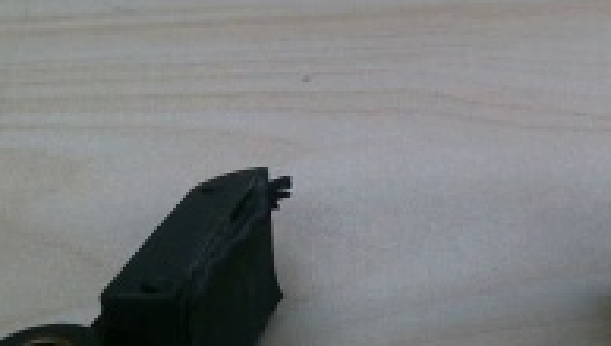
Pixel <272, 306> appears at a camera distance of 109 millimetres.
The real-world distance between pixel <455, 253> and pixel <55, 92> is approximately 81 millimetres.
Measured from the camera, the farther of pixel <234, 218> and pixel <505, 70> is pixel <505, 70>.
